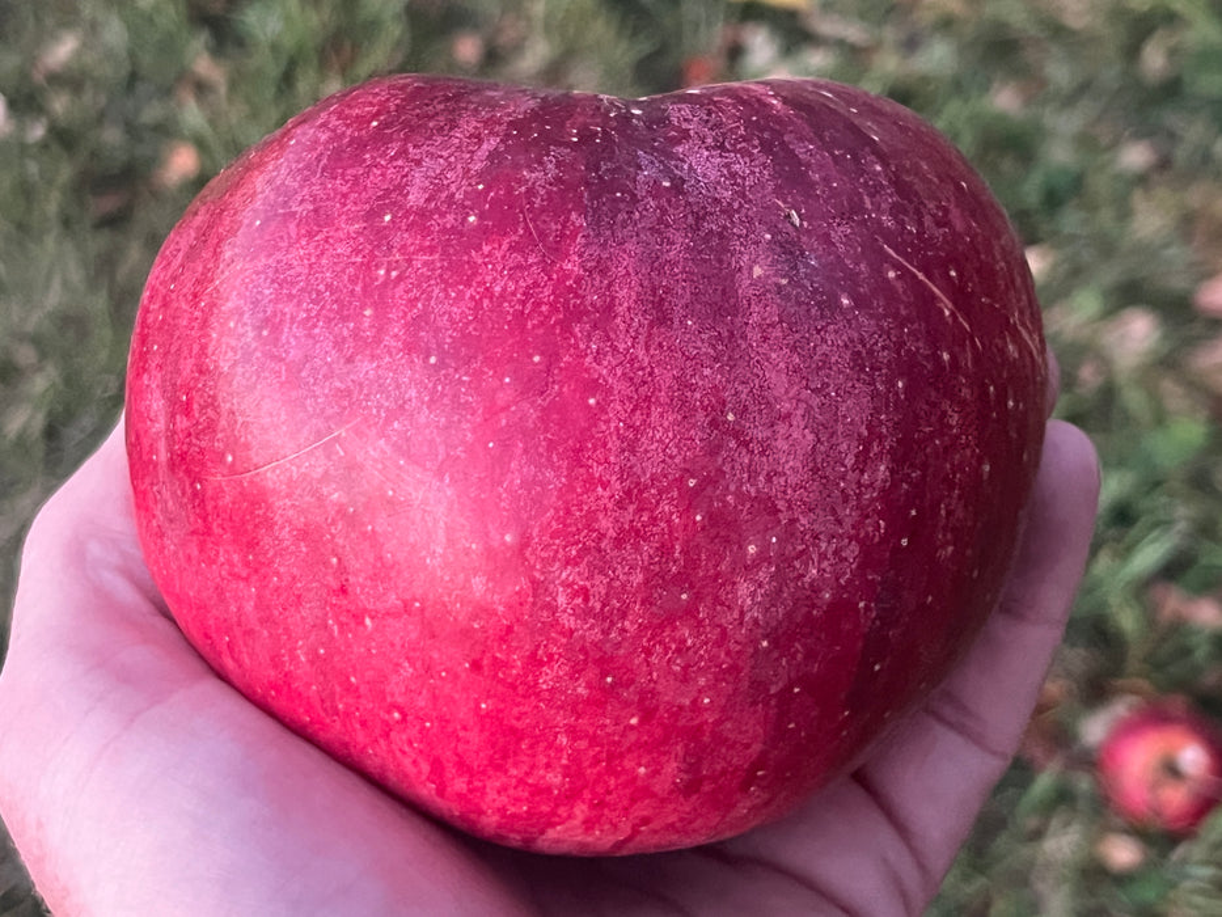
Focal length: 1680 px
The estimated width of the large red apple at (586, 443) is 10.3 centimetres.
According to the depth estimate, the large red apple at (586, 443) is 18.5 centimetres from the camera.
